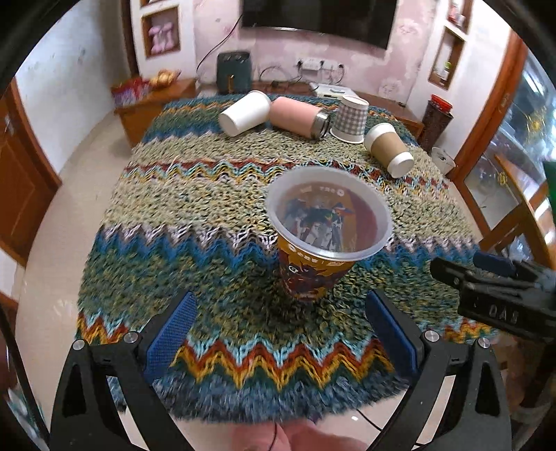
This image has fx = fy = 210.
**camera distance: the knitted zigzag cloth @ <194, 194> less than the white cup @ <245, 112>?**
yes

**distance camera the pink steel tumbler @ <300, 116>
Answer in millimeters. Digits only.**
332

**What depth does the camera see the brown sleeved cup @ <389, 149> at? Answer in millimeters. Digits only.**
300

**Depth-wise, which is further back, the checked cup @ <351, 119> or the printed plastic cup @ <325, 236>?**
checked cup

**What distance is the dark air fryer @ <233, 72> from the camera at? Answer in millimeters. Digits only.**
1001

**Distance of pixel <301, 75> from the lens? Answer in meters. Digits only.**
1.297

